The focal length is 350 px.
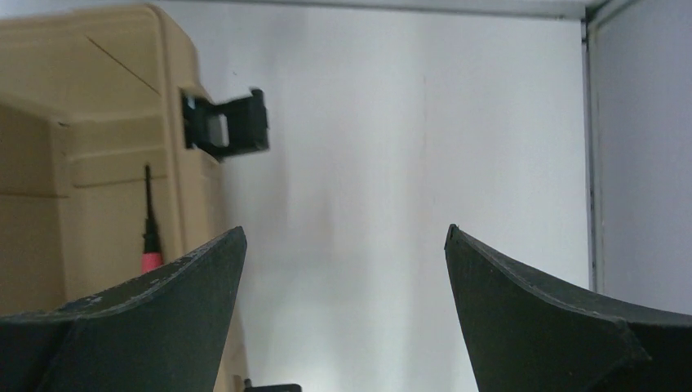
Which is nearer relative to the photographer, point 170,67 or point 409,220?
point 170,67

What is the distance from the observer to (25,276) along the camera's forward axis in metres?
0.359

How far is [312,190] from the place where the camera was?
0.442 m

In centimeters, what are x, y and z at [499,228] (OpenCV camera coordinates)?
(19.6, 4.2, 45.7)

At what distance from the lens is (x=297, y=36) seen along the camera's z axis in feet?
1.489

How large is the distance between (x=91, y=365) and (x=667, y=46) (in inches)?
22.80

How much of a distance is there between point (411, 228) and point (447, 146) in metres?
0.116

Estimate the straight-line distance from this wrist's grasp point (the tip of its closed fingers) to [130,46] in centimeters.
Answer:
27.6

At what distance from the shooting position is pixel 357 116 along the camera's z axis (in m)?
0.452

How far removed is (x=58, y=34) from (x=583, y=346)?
1.233 feet

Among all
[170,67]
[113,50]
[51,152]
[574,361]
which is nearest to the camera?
[574,361]

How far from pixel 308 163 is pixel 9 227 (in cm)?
31.1

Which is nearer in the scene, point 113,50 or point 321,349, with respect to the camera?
point 113,50

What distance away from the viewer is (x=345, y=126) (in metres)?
0.450

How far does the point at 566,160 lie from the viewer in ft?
1.542

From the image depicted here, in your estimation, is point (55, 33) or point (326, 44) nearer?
point (55, 33)

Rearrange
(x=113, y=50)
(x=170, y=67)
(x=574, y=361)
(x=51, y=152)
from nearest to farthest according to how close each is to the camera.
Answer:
1. (x=574, y=361)
2. (x=170, y=67)
3. (x=113, y=50)
4. (x=51, y=152)

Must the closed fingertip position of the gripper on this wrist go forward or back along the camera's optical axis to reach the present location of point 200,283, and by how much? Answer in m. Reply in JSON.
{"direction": "back", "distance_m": 0.045}

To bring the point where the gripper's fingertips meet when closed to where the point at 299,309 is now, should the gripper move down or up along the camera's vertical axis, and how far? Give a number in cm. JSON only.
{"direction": "down", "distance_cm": 12.2}

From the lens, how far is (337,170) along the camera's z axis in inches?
17.56

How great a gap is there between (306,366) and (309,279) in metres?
0.105

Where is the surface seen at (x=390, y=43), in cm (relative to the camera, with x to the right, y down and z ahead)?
(5.5, -20.1, 46.2)

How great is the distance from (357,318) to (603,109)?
45.1 centimetres

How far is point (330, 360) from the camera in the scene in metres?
0.432

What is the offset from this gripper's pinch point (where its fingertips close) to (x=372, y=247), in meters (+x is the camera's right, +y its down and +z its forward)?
(0.031, 0.048, 0.294)

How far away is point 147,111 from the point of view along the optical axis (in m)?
0.424

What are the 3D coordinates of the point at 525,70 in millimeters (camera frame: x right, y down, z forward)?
(240, -170, 474)
